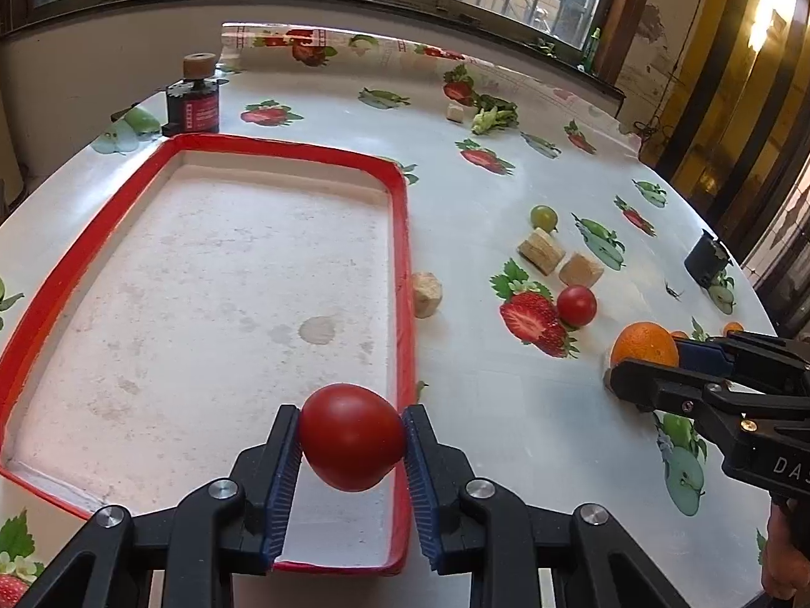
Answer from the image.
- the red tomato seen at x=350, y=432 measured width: 3.3 centimetres.
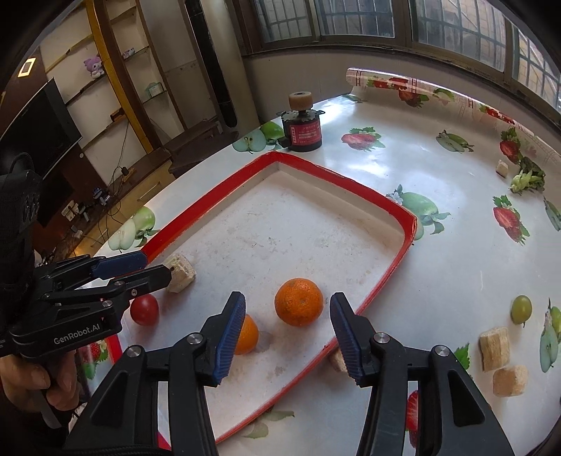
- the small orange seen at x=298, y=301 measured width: 3.6 centimetres.
